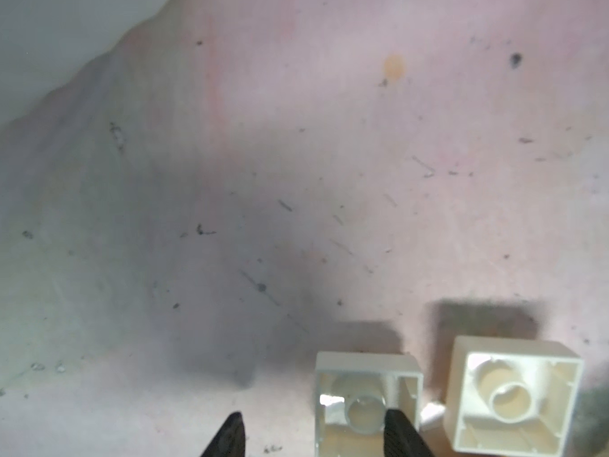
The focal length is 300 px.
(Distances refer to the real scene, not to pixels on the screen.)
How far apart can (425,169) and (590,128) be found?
0.045m

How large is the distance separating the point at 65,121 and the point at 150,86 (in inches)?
1.16

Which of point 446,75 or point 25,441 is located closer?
point 446,75

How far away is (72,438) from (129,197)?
0.317 ft

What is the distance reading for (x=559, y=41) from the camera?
8.0 cm

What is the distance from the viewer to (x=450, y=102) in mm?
86

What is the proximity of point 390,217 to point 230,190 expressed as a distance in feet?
0.165

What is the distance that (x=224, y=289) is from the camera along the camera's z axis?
0.332 feet

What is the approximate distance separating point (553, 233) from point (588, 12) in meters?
0.053

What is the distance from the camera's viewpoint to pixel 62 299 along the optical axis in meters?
0.108

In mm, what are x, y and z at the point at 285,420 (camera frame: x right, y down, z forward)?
(-7, 66, 106)

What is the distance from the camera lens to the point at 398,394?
93 mm

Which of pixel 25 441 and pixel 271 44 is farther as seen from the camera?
pixel 25 441

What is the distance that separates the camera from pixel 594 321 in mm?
90

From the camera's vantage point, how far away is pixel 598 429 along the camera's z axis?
0.094m

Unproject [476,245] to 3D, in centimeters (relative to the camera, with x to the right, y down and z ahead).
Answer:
(5.3, 0.5, 9.0)

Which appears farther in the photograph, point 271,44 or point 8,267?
point 8,267

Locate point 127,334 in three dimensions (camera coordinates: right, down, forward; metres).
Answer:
(-0.063, 0.036, 0.108)

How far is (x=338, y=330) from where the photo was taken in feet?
0.325

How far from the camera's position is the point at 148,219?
100 millimetres
